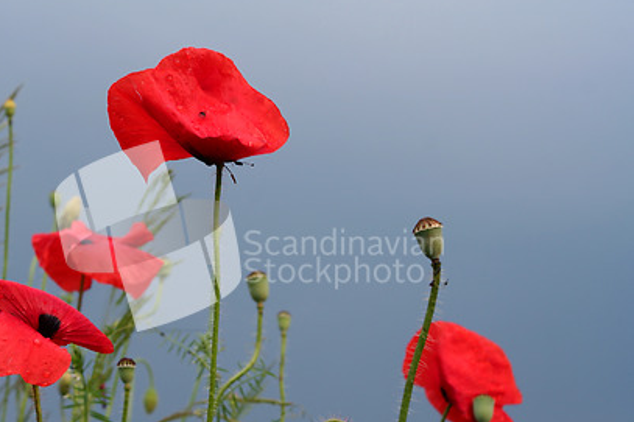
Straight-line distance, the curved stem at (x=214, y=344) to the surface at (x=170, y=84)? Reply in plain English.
Looks like 11.8 centimetres.
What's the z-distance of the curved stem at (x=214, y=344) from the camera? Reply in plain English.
Depth: 45.0 centimetres.
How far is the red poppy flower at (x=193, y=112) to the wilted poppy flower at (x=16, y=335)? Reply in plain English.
It's about 11.6 centimetres.
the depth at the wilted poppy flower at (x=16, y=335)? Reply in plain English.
The camera is 48.0 centimetres from the wilted poppy flower at (x=16, y=335).
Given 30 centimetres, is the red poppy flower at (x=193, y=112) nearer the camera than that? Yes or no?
No.
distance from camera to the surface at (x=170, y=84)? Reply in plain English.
Looks like 50.4 centimetres.
